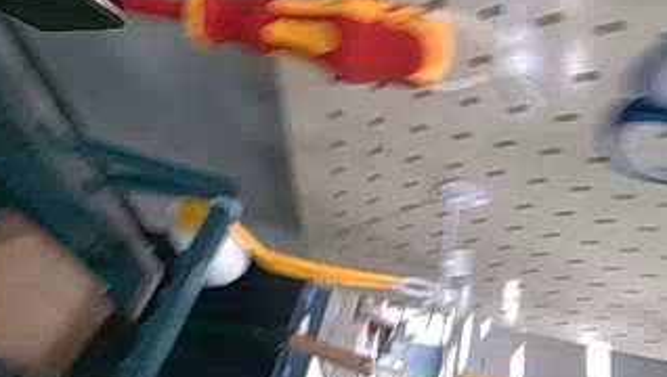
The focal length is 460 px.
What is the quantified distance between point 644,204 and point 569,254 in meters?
0.079

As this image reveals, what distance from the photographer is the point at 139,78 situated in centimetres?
40.7

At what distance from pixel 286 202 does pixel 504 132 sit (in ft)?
0.842

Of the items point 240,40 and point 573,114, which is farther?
point 573,114

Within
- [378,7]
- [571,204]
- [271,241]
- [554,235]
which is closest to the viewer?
[378,7]

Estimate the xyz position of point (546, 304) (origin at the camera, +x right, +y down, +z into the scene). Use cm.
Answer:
(20.7, 11.3, 42.7)

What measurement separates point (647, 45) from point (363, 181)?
204mm

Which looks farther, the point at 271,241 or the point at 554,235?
the point at 271,241

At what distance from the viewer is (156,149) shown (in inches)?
19.02

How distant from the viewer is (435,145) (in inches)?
12.29

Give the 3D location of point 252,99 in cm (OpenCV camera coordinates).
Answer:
(-6.7, -7.4, 38.6)

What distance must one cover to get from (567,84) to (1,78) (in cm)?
30.7

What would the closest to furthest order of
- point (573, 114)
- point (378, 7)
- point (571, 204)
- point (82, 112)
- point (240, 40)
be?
point (378, 7) → point (240, 40) → point (573, 114) → point (571, 204) → point (82, 112)

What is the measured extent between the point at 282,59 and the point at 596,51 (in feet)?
0.597

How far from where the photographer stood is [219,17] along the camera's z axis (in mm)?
180

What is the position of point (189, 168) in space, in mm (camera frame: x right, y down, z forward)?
(-87, -12, 283)

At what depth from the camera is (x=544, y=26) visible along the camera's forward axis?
23.1 centimetres

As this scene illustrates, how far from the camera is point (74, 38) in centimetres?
39.8

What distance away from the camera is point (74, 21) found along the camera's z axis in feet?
0.419

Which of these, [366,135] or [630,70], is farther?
[366,135]

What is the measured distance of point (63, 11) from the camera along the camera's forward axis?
0.122 m

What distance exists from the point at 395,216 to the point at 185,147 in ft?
0.738

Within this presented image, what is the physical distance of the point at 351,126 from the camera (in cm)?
32.3
